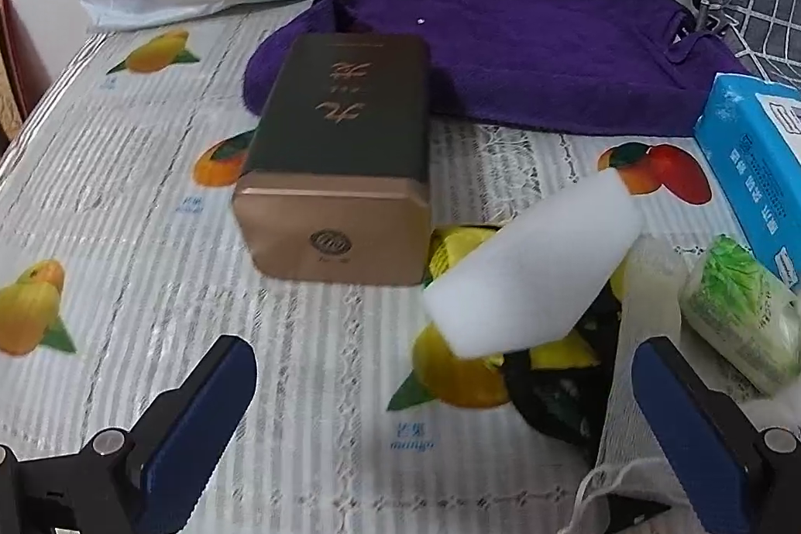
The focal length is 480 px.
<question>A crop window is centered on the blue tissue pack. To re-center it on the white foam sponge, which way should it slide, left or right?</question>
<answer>left</answer>
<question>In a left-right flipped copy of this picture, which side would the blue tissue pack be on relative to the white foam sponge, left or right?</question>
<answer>left</answer>
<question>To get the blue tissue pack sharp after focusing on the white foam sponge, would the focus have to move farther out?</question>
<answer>yes</answer>
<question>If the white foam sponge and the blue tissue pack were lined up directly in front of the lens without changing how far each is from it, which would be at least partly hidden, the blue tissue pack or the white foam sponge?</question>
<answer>the blue tissue pack</answer>
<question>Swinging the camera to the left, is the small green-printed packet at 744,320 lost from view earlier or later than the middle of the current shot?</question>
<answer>earlier</answer>
